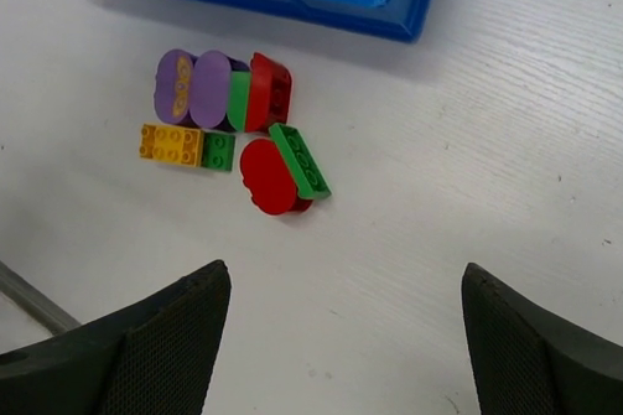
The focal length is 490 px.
- Suppose a hand presses on the camera-view left side of the yellow brick at pixel (169, 143) and shoves it sideways; will the yellow brick at pixel (169, 143) go away from the gripper or toward the gripper?
= toward the gripper
- If I want a cropped picture showing the green brick at pixel (300, 160) without the yellow brick at pixel (169, 143), should I cut from the right or left side?
= left
